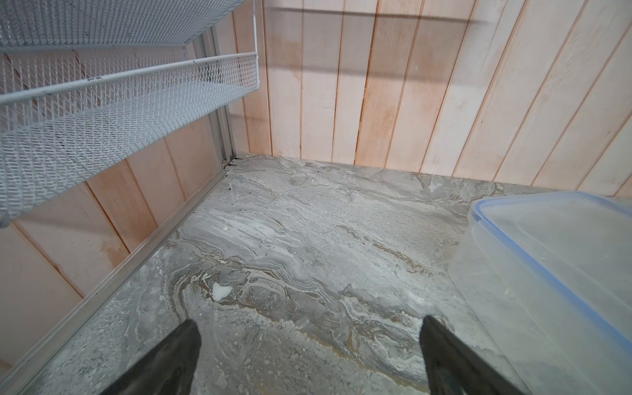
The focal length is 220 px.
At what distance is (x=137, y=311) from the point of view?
0.211 metres

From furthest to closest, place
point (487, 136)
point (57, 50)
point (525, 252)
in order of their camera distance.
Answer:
point (487, 136)
point (57, 50)
point (525, 252)

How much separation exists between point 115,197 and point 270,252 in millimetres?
206

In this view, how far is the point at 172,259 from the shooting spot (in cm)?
25.8

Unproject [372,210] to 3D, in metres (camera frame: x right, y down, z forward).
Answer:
(0.094, 0.012, 0.334)

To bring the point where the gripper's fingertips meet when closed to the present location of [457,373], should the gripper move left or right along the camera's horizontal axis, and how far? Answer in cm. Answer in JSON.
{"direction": "right", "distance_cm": 4.9}

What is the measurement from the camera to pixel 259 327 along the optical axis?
0.660 feet

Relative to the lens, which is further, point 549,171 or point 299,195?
point 549,171

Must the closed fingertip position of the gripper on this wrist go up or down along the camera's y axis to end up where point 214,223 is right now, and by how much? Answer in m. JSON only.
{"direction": "up", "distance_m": 0.023}

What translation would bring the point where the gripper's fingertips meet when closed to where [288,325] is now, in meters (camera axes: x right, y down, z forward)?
(-0.020, 0.055, 0.108)

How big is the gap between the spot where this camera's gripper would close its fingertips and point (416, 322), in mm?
159

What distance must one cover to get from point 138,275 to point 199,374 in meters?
0.134

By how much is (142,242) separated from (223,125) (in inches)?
10.14

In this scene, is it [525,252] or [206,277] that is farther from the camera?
[206,277]

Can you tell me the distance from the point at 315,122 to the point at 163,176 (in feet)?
0.890

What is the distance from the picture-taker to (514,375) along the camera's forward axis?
17.9cm

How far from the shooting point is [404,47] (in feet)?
1.160

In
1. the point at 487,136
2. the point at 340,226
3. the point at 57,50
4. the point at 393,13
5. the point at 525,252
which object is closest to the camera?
the point at 525,252

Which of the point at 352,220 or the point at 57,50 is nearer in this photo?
the point at 57,50

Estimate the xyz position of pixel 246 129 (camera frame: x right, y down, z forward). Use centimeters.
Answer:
(-13.0, -13.8, 44.9)

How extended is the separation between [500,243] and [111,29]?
388 mm

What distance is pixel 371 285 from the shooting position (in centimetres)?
23.7

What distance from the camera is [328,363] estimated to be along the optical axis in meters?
0.181

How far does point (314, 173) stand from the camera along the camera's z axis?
0.417 meters

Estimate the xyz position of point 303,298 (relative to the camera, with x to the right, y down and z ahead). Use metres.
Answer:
(-0.006, 0.091, 0.224)

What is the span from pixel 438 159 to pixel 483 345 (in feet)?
1.089

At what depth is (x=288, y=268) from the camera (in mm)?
250
